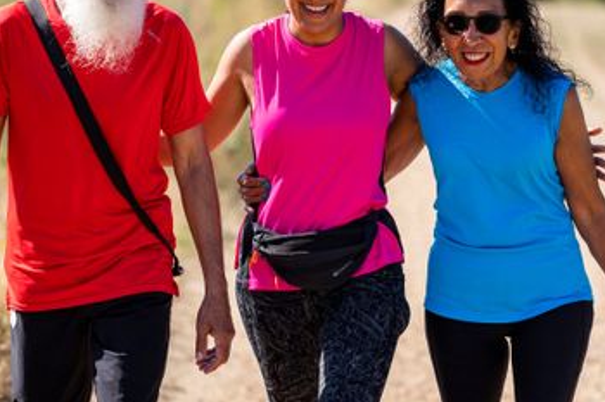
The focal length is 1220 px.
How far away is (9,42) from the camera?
129 inches

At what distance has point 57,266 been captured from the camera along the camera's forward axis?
10.8ft

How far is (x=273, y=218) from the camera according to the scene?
11.8ft

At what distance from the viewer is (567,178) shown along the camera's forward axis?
3.59m

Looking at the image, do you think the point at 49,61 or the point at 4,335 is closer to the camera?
the point at 49,61

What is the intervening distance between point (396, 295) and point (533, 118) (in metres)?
0.66

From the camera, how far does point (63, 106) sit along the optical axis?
3268 mm

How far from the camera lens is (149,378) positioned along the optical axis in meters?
3.25

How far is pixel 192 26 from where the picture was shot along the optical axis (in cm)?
1296

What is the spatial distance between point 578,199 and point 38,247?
1.56m

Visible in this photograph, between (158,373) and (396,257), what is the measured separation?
798mm

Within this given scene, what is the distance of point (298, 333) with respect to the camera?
3.65 metres

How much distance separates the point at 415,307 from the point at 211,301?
4157mm

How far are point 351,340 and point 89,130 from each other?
3.10 feet

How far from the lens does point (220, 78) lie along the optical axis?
379 cm

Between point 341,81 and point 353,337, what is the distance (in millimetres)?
748

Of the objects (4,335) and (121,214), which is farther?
(4,335)

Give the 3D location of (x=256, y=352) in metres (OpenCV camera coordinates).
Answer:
(-0.14, 0.46, 3.73)

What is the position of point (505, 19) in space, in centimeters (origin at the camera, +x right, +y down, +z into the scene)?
(61, -55, 362)

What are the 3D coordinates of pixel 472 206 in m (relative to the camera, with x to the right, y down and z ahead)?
(0.50, 0.02, 3.56)

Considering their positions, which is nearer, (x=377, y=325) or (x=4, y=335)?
(x=377, y=325)
